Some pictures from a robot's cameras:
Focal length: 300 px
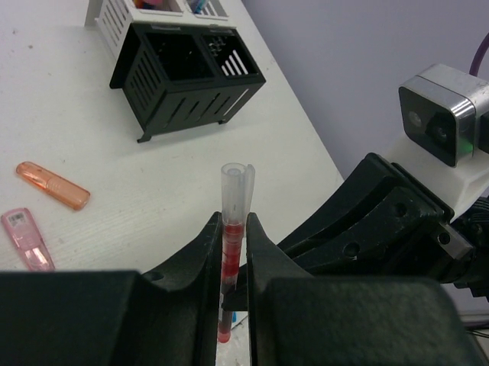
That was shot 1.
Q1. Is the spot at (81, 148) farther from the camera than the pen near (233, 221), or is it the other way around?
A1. Given the spot at (81, 148) and the pen near (233, 221), the farther one from the lens is the spot at (81, 148).

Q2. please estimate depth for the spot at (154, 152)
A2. Seen from the camera, the spot at (154, 152) lies at a depth of 46.8 cm.

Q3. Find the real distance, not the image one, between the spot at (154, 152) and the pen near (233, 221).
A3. The spot at (154, 152) and the pen near (233, 221) are 36.1 cm apart.

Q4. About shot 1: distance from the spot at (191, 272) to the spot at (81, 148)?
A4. Measured point to point, the spot at (191, 272) and the spot at (81, 148) are 39.9 cm apart.

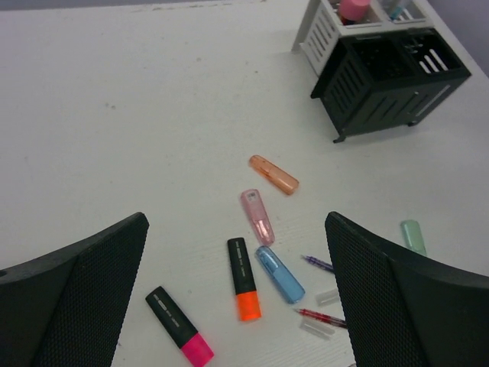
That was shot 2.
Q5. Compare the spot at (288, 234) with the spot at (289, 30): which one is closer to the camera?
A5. When the spot at (288, 234) and the spot at (289, 30) are compared by distance to the camera, the closer is the spot at (288, 234).

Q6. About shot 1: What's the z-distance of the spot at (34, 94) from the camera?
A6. The picture puts the spot at (34, 94) at a depth of 39.7 cm.

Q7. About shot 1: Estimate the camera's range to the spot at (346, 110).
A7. From where the picture was taken, the spot at (346, 110) is about 73.0 cm away.

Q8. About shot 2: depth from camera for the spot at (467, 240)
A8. The camera sees the spot at (467, 240) at a depth of 47.9 cm.

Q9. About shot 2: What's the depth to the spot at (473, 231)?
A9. The range from the camera to the spot at (473, 231) is 48.9 cm.

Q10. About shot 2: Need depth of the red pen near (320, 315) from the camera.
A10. The picture puts the red pen near (320, 315) at a depth of 38.8 cm.

